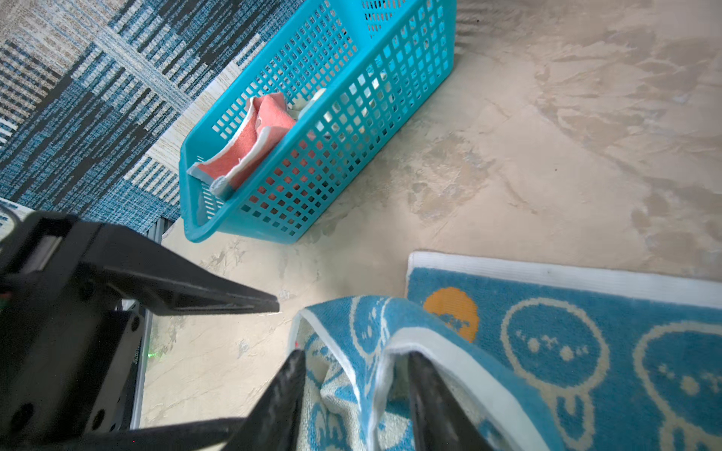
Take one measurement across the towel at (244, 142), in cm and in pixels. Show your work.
Real size ≈ 15.2 cm
Edge pixels: (208, 184), (284, 97)
Apparent size = √((284 − 208)² + (184 − 97)²) = 116 px
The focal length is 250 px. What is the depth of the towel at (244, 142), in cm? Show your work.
Distance from the camera = focal length × real size ÷ apparent size = 250 × 15.2 ÷ 116 = 32.8 cm
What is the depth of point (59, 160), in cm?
47.0
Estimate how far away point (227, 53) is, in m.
0.490
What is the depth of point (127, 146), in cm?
50.2
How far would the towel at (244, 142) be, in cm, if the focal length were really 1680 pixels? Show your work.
Distance from the camera = focal length × real size ÷ apparent size = 1680 × 15.2 ÷ 116 = 220.1 cm
